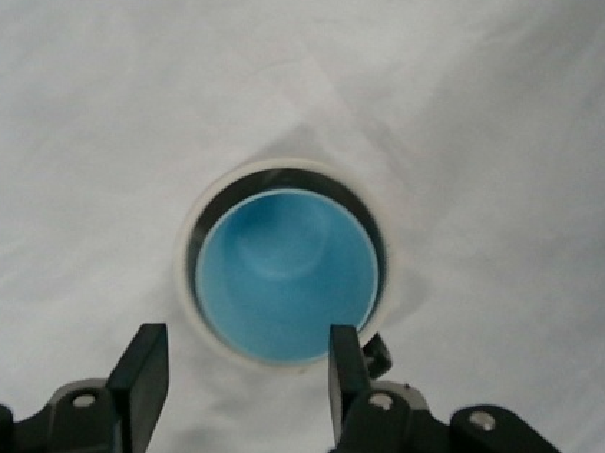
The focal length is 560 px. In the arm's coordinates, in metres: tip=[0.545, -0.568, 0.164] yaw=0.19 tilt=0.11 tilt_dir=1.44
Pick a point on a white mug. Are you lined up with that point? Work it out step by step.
White mug: pixel (195, 278)
Where the gripper would land: (253, 300)
Offset right in the picture ≈ -0.023 m
Offset up in the picture ≈ 0.019 m
Picture right, in the arm's axes = (cos(yaw), sin(yaw)) = (cos(0.19), sin(0.19)) = (0.982, 0.189)
Picture up, in the arm's axes = (-sin(yaw), cos(yaw)) = (-0.189, 0.982)
Move = offset right · picture right + offset up · picture up = -0.023 · (0.982, 0.189) + 0.019 · (-0.189, 0.982) = (-0.026, 0.014) m
New position = tip + move = (0.545, -0.568) + (-0.026, 0.014) = (0.519, -0.554) m
Distance to move = √((-0.026)² + 0.014²) = 0.030 m
Lined up (within 0.02 m)? 0.030 ≥ 0.02, so no
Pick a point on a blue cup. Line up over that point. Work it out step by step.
Blue cup: pixel (288, 278)
Where the gripper would land: (253, 300)
Offset right in the picture ≈ 0.019 m
Offset up in the picture ≈ 0.007 m
Picture right, in the arm's axes = (cos(yaw), sin(yaw)) = (cos(0.19), sin(0.19)) = (0.982, 0.189)
Picture up, in the arm's axes = (-sin(yaw), cos(yaw)) = (-0.189, 0.982)
Move = offset right · picture right + offset up · picture up = 0.019 · (0.982, 0.189) + 0.007 · (-0.189, 0.982) = (0.017, 0.010) m
New position = tip + move = (0.545, -0.568) + (0.017, 0.010) = (0.562, -0.558) m
Distance to move = √(0.017² + 0.010²) = 0.01972 m
Already lined up (within 0.02 m)? 0.01972 < 0.02, so yes
